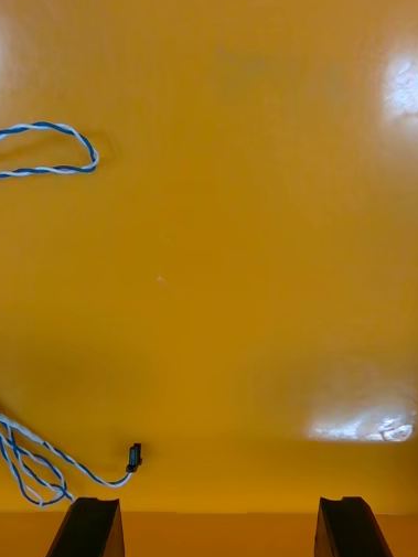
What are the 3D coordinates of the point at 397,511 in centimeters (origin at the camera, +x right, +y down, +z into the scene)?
(10.0, 12.3, 22.1)

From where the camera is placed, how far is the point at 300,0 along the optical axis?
14.5cm

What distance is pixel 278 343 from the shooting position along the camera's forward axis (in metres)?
0.185

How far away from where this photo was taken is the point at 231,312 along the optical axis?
179 millimetres

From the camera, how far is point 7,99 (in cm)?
15.0

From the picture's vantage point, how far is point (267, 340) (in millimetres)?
184

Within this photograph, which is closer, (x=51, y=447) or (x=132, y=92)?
(x=132, y=92)

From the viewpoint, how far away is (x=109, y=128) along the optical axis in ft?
0.507

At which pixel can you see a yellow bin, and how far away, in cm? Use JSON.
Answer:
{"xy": [252, 168], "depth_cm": 16.1}

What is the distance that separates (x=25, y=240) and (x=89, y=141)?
0.045m

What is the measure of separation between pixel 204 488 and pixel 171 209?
0.137 meters

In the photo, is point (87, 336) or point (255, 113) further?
point (87, 336)

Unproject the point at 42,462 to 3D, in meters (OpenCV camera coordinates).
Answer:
(-0.077, 0.085, 0.198)

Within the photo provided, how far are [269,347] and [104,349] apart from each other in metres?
0.070

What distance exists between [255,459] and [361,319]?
0.084m

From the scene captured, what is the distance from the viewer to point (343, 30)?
14.8 cm

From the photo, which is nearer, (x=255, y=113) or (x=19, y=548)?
(x=255, y=113)

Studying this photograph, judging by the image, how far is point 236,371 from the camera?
0.188m
